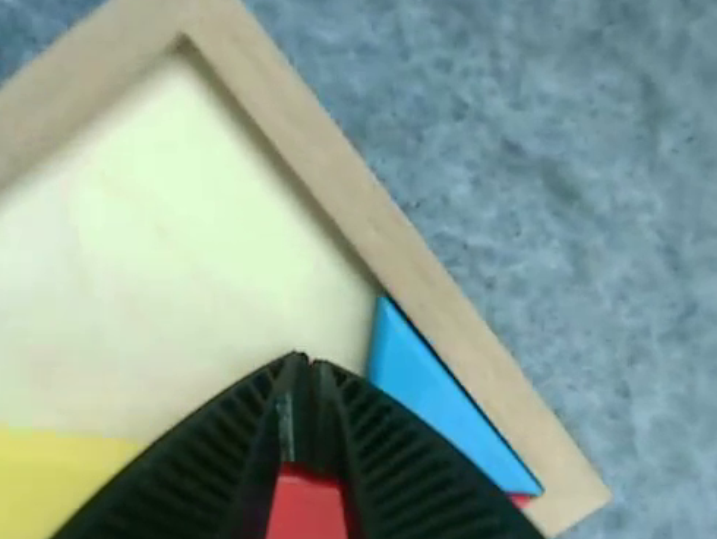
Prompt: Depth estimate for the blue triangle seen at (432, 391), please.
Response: 115 mm

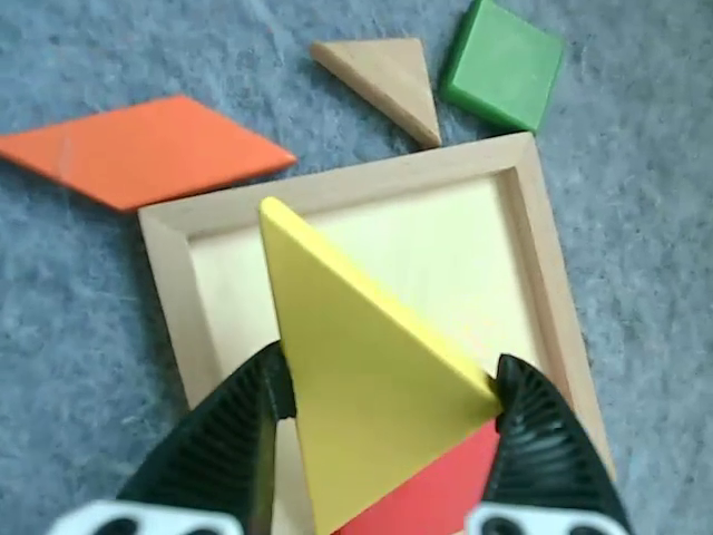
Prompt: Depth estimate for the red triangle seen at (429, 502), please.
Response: 145 mm

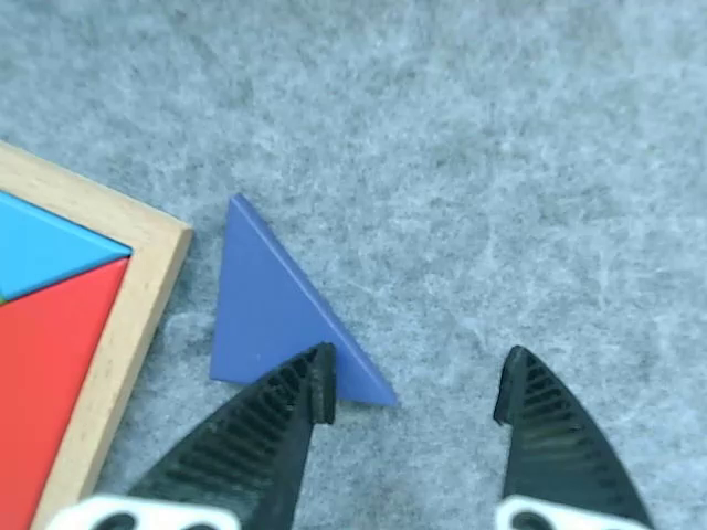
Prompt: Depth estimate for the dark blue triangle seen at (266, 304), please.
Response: 126 mm

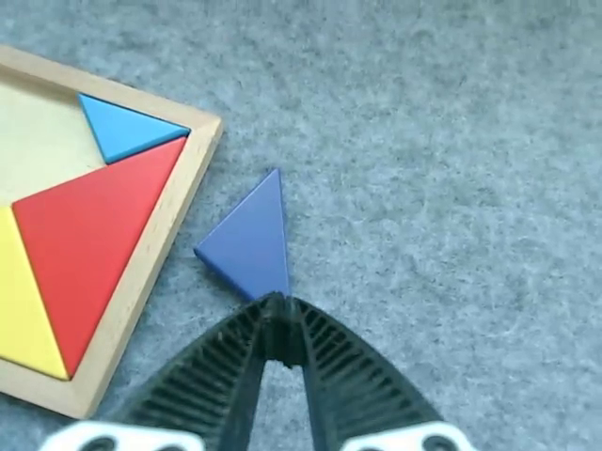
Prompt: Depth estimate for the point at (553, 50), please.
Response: 209 mm

